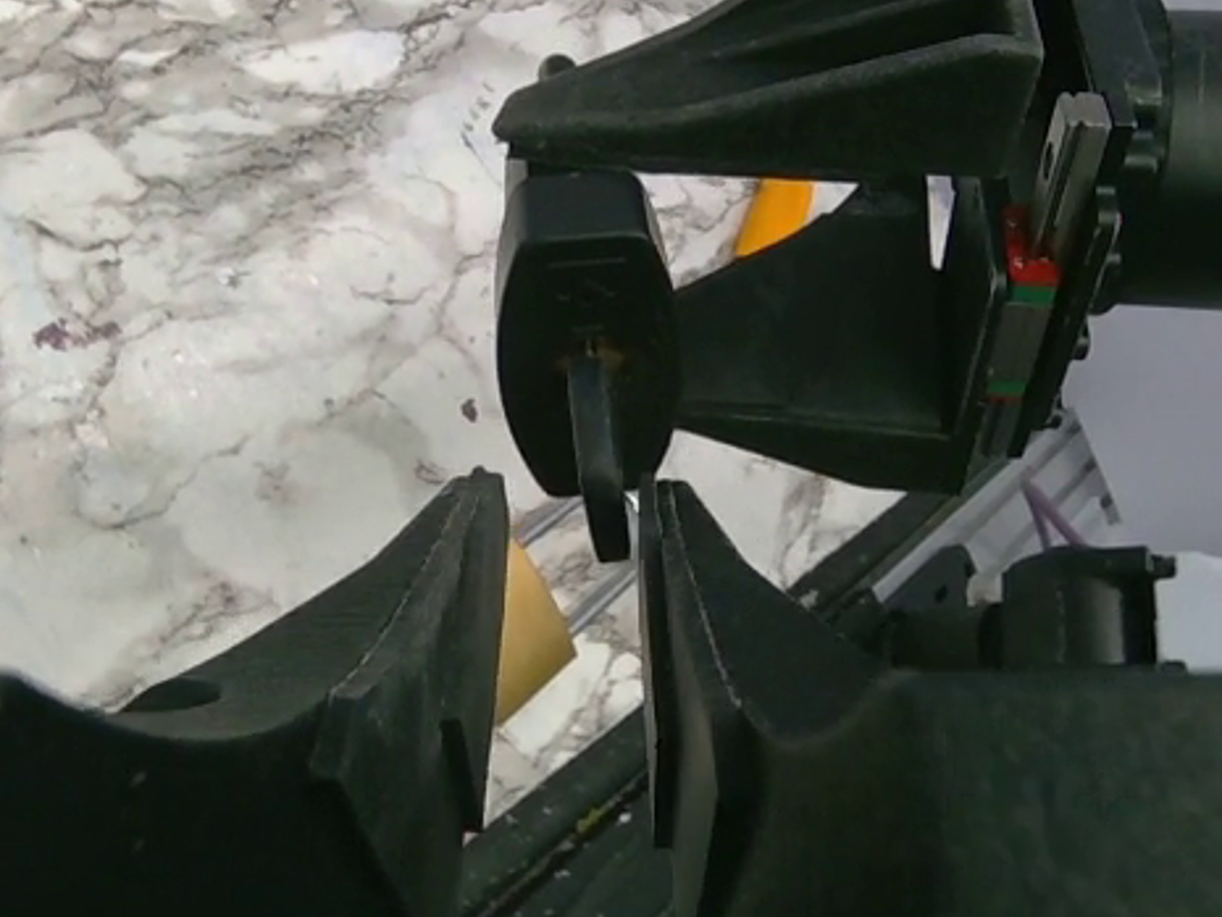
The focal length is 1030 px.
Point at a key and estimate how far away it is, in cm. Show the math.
Position in the image: (603, 442)
Endpoints: (497, 358), (679, 358)
Size in pixels = 679 − 497 = 182 px
True size ≈ 2.8 cm
Depth = focal length × true size ÷ size in pixels = 1030 × 2.8 ÷ 182 = 15.8 cm
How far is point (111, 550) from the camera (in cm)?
30.9
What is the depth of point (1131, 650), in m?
0.426
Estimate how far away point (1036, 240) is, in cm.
16.7
